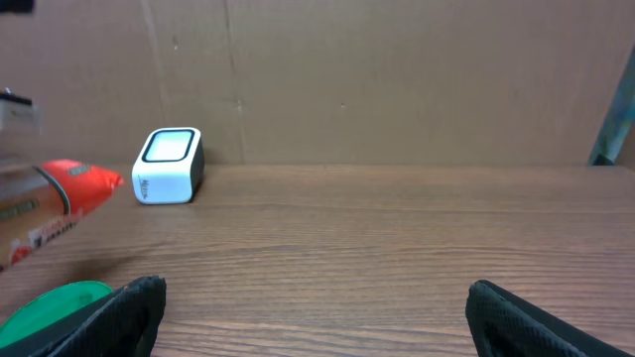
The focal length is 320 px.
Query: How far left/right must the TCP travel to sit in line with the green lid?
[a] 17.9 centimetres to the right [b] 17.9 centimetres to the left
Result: [b]
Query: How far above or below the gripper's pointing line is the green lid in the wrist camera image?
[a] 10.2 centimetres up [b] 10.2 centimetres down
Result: [b]
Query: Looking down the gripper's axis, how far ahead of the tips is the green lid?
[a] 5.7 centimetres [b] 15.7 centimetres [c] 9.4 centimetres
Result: [c]
